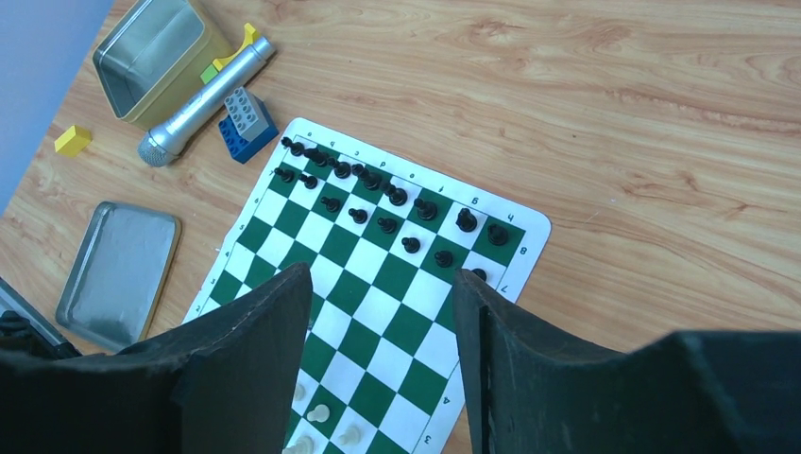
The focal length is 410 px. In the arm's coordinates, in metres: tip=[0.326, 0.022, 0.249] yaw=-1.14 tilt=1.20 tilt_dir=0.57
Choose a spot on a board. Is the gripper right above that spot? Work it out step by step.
Board: at (379, 373)
Going straight down, the gripper lands at: (483, 318)
Error right in the image: about -0.101 m
Error up in the image: about -0.047 m
Image right, in the arm's axes = (cos(yaw), sin(yaw)) = (cos(-1.14), sin(-1.14)) = (0.418, -0.909)
Image up, in the arm's axes = (-sin(yaw), cos(yaw)) = (0.909, 0.418)
Move = error right * image right + error up * image up = -0.101 * (0.418, -0.909) + (-0.047) * (0.909, 0.418) = (-0.085, 0.072) m
New position = tip + move = (0.326, 0.022) + (-0.085, 0.072) = (0.241, 0.094) m
Length of the move = sqrt((-0.085)^2 + 0.072^2) = 0.111 m
Lined up (within 0.02 m)? 0.111 >= 0.02, so no
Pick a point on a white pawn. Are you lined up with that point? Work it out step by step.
White pawn: at (318, 415)
Going straight down, the gripper lands at: (483, 318)
Error right in the image: about -0.162 m
Error up in the image: about -0.086 m
Image right, in the arm's axes = (cos(yaw), sin(yaw)) = (cos(-1.14), sin(-1.14)) = (0.418, -0.909)
Image up, in the arm's axes = (-sin(yaw), cos(yaw)) = (0.909, 0.418)
Move = error right * image right + error up * image up = -0.162 * (0.418, -0.909) + (-0.086) * (0.909, 0.418) = (-0.146, 0.111) m
New position = tip + move = (0.326, 0.022) + (-0.146, 0.111) = (0.180, 0.133) m
Length of the move = sqrt((-0.146)^2 + 0.111^2) = 0.183 m
Lined up (within 0.02 m)? 0.183 >= 0.02, so no
